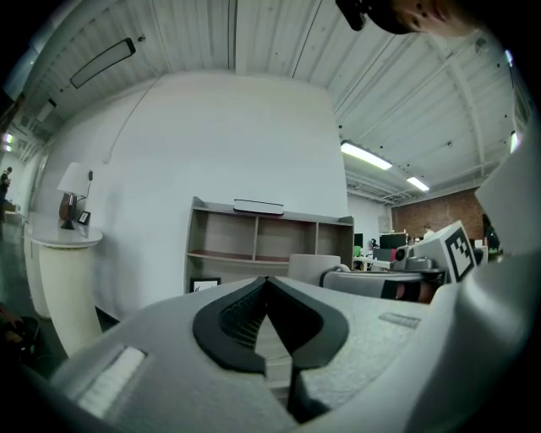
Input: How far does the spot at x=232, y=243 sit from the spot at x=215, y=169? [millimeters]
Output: 452 millimeters
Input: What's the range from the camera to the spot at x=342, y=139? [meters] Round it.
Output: 1.95 meters
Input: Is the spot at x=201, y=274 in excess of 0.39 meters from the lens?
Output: Yes
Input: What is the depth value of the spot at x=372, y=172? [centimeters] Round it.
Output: 274 centimeters
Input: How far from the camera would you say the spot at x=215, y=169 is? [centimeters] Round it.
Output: 72 centimeters
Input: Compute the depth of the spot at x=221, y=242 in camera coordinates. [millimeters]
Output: 660 millimeters
